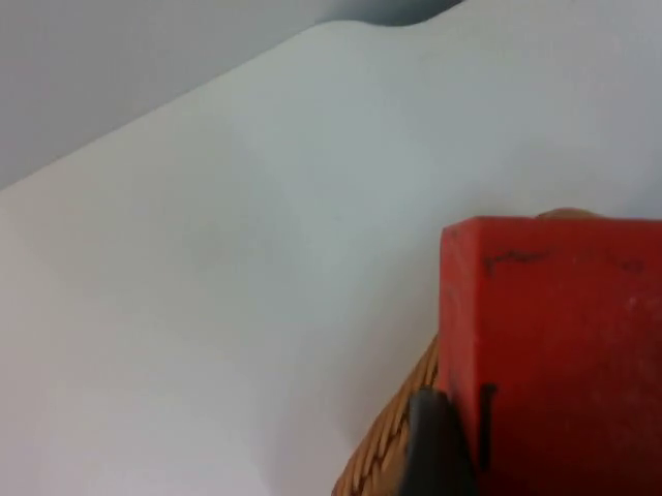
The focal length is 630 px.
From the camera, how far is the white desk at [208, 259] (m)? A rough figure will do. 0.34m
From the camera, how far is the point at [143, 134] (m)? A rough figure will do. 0.35m
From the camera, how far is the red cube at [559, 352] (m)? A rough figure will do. 0.09m
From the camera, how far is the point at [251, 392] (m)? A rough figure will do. 0.33m
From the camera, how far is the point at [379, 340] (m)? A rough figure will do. 0.33m
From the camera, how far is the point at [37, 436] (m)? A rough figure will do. 0.33m
